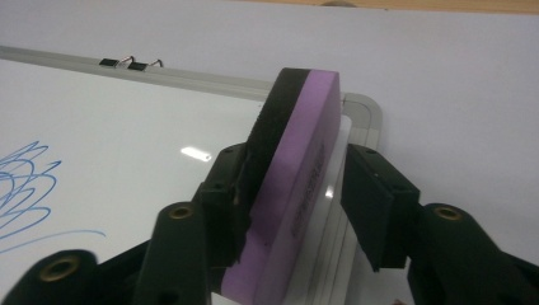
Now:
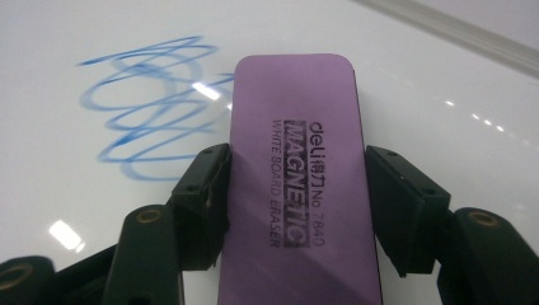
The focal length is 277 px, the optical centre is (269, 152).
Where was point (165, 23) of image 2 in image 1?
[18, 137]
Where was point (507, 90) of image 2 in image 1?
[243, 115]
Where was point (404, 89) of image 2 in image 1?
[172, 136]
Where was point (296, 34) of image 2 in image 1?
[104, 119]
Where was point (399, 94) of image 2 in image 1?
[168, 141]
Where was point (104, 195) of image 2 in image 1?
out of view
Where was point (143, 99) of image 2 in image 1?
out of view
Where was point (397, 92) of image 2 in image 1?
[167, 140]
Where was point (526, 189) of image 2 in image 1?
hidden
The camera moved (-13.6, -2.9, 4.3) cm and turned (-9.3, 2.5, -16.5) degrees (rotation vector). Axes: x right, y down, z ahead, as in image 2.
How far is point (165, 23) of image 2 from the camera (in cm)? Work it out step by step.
Match in image 1: (18, 137)
Lens distortion: small
Without the rotation = (18, 137) rotated by (9.3, -2.5, 16.5) degrees = (6, 10)
Shift in x = 6 - 165 = -159 px
Pixels from centre = 6 - 269 = -263 px
Depth = (focal length * move right - pixels from centre * move ahead) / shift = (277 * (-13.6) - (-263) * 4.3) / (-159) = (-3767.2 - (-1130.9)) / (-159) = -2636.3 / (-159) = 16.6 cm
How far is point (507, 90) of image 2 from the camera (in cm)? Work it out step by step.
Match in image 1: (243, 115)
Lens distortion: small
Without the rotation = (243, 115) rotated by (9.3, -2.5, 16.5) degrees = (248, 60)
Shift in x = 248 - 507 = -259 px
Pixels from centre = 248 - 269 = -21 px
Depth = (focal length * move right - pixels from centre * move ahead) / shift = (277 * (-13.6) - (-21) * 4.3) / (-259) = (-3767.2 - (-90.3)) / (-259) = -3676.9 / (-259) = 14.2 cm
